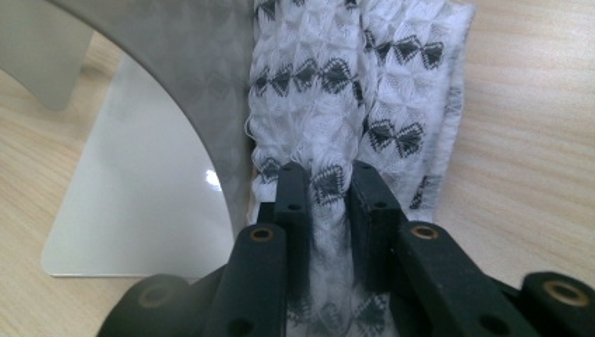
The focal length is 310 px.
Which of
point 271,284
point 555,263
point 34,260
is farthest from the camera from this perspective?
point 34,260

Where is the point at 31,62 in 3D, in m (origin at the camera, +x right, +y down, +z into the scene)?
(-0.108, -0.043, 0.124)

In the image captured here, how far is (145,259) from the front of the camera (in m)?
0.119

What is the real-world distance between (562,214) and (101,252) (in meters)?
0.174

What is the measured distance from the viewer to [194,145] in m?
0.141

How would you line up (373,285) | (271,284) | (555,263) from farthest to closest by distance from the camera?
1. (555,263)
2. (373,285)
3. (271,284)

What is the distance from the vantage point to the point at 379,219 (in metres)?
0.072

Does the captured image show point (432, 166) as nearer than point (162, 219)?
Yes

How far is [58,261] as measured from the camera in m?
0.124

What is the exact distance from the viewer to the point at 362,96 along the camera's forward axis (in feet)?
0.310

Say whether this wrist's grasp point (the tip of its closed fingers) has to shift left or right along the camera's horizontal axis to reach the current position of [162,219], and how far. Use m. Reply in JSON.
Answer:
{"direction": "left", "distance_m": 0.065}

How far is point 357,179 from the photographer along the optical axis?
0.085m

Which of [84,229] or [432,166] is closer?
[432,166]

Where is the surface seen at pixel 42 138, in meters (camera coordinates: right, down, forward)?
(-0.132, -0.015, 0.157)

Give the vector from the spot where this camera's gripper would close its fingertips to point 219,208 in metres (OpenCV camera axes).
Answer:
(-0.041, 0.010, 0.013)

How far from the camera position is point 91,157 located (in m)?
0.146

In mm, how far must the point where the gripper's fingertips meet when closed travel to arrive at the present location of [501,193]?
67

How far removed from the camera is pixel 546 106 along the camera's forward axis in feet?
0.415

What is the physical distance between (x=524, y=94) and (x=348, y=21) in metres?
0.090

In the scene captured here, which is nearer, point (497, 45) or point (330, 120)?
point (330, 120)

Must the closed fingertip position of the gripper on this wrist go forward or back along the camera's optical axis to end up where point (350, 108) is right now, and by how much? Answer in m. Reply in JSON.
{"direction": "back", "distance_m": 0.021}

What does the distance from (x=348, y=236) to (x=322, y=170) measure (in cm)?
2.0

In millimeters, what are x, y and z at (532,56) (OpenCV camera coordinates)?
(108, -51, 139)

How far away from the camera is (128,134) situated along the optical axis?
150 mm

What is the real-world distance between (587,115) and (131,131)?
0.660ft

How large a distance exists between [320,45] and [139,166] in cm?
9.9

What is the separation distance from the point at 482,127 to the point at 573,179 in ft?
0.117
